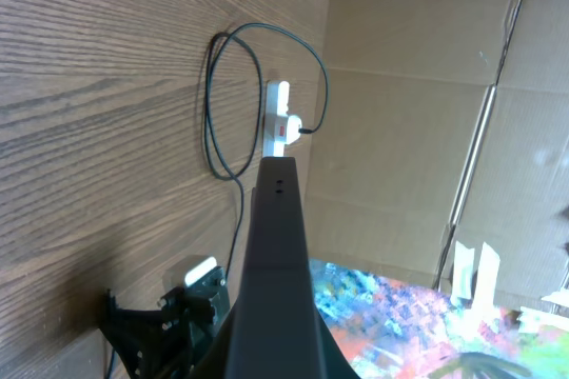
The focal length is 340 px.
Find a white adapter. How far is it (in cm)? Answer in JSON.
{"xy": [281, 122], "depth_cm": 60.0}
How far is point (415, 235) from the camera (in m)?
0.992
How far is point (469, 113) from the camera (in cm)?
86.2
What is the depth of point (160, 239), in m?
0.387
